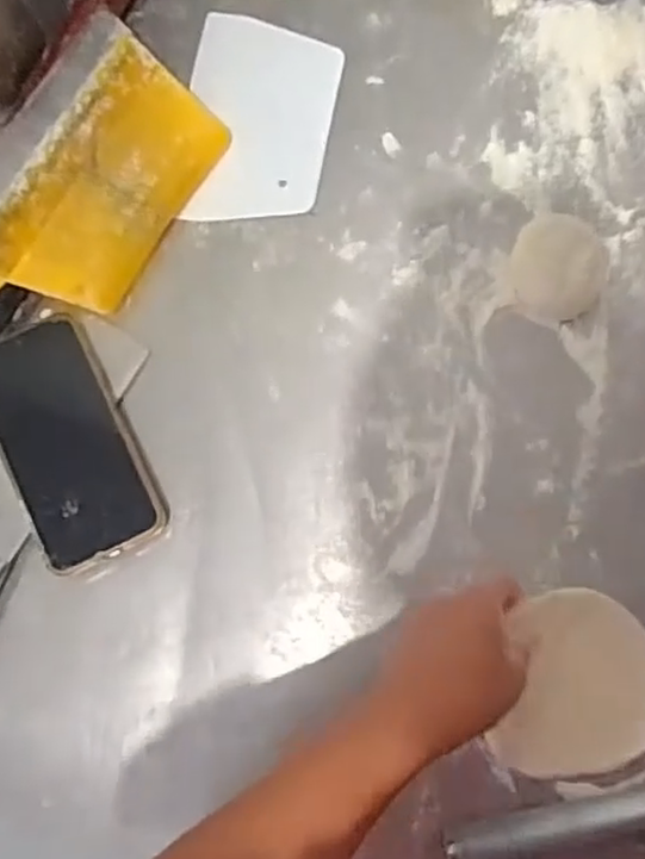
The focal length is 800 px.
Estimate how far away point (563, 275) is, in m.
0.502
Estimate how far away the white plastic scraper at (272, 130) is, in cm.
55.2
